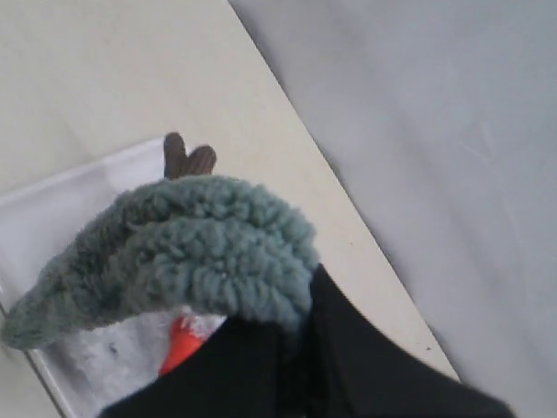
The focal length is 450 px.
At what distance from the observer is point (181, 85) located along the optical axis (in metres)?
0.468

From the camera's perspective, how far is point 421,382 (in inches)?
2.50

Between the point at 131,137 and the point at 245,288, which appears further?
the point at 131,137

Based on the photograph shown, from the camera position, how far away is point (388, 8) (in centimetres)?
42.9

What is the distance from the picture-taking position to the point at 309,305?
0.306 feet

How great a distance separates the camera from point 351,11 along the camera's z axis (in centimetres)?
45.1

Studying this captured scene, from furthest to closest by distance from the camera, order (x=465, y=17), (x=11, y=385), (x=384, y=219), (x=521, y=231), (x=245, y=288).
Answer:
(x=384, y=219)
(x=521, y=231)
(x=465, y=17)
(x=11, y=385)
(x=245, y=288)

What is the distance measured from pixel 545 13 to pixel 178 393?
417 mm

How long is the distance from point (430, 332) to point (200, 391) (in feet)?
2.093

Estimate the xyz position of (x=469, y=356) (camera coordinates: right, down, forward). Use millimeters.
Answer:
(257, 198, 626)

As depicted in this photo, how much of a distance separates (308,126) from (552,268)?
311 mm

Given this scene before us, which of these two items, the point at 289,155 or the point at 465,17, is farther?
the point at 289,155

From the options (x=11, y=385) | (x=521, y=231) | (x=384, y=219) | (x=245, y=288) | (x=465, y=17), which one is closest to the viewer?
(x=245, y=288)

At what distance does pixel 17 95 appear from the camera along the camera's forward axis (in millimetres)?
361

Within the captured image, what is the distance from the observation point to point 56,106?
379mm

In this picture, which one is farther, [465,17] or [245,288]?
[465,17]

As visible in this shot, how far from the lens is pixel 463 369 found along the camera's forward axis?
646mm

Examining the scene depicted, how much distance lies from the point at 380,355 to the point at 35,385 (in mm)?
325

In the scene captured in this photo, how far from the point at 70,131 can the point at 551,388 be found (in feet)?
2.006

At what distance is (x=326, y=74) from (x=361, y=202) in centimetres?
17.2

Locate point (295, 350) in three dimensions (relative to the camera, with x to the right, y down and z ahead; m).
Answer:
(0.004, 0.030, 0.096)

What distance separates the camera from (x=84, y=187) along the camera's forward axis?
0.374 m

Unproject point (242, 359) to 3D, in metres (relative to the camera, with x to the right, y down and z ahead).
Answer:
(-0.006, 0.024, 0.073)
